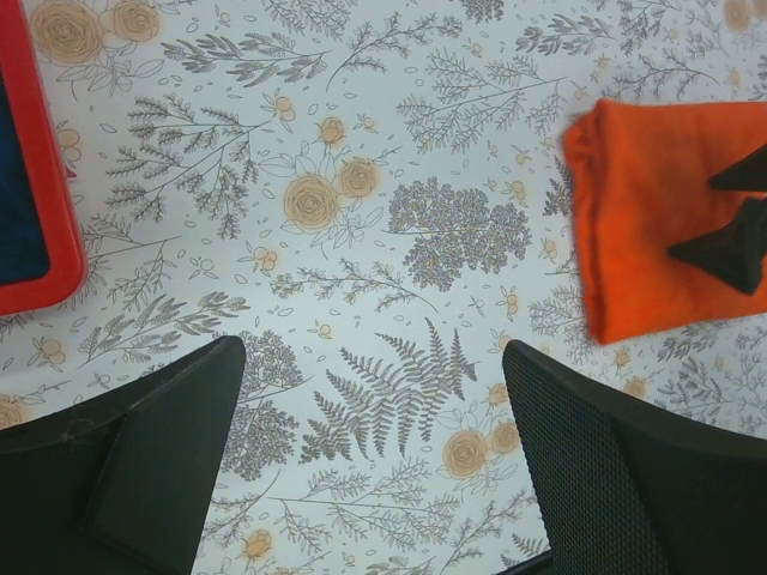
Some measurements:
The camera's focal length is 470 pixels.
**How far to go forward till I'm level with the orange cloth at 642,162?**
Roughly 27.4 cm.

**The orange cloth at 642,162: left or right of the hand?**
Hmm, right.

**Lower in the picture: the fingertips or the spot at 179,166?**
The fingertips are lower in the picture.

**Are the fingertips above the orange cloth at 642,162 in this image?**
No.

